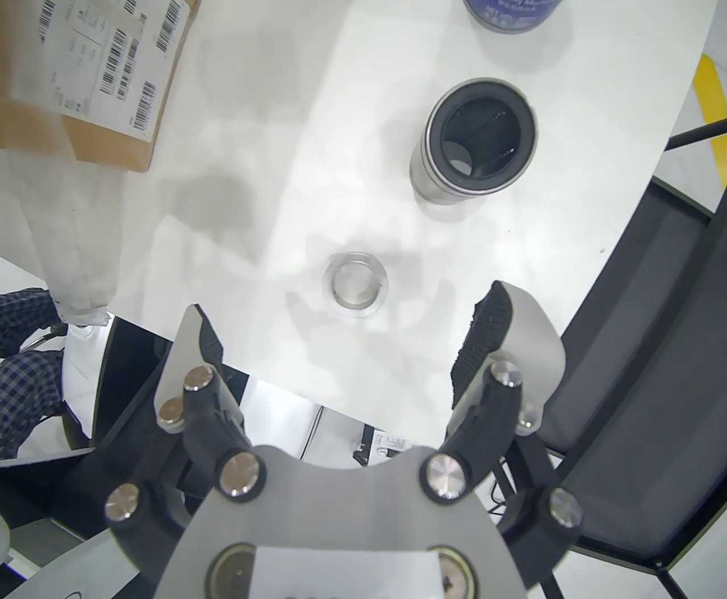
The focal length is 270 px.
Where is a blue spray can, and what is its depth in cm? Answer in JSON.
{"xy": [501, 15], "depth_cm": 14.4}
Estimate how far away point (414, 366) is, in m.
0.222
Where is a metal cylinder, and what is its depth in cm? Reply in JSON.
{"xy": [478, 140], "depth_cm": 15.7}
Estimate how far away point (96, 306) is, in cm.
23.5
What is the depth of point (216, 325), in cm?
23.7
